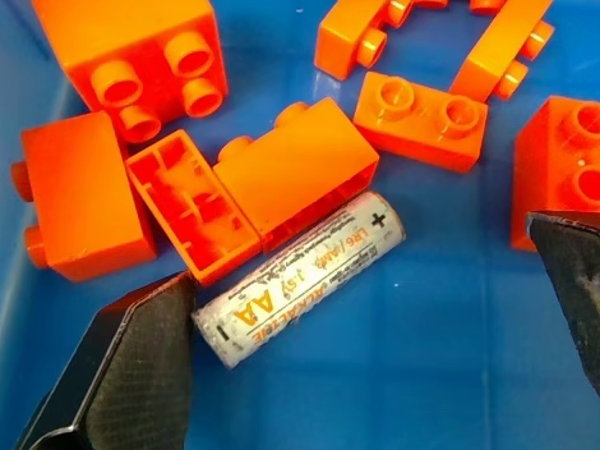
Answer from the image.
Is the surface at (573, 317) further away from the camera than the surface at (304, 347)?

No

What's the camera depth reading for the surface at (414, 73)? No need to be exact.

I'd estimate 140 mm.

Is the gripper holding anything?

No, its jaws are open and it doesn't appear to be holding anything.

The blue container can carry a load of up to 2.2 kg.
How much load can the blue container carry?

It can carry up to 2.2 kg.

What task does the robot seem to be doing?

Picking a battery out from among toy bricks

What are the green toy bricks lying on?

The toy bricks are orange rather than green, and they are lying on a blue surface.

